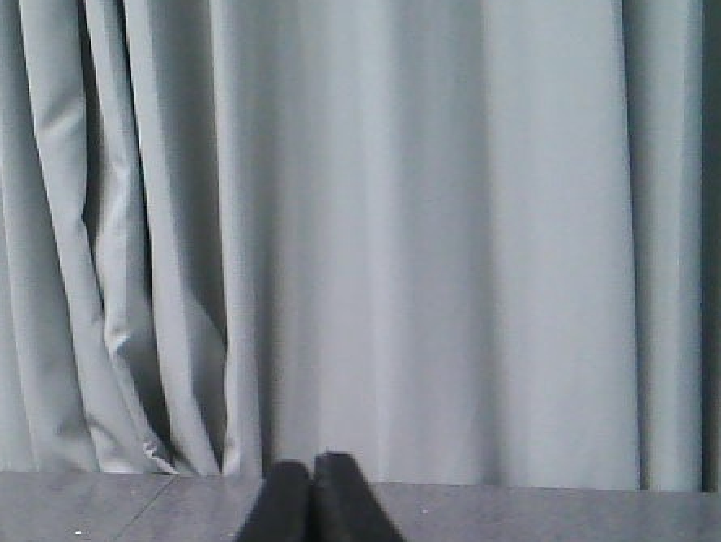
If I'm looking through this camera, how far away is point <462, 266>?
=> 72.4 centimeters from the camera.
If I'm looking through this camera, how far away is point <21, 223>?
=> 74.7 centimeters from the camera.
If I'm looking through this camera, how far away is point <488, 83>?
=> 69.6 centimeters from the camera.
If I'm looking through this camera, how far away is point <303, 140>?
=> 74.4 centimeters from the camera.
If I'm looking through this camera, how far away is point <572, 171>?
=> 68.6 centimeters from the camera.
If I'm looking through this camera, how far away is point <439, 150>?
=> 71.7 centimeters from the camera.
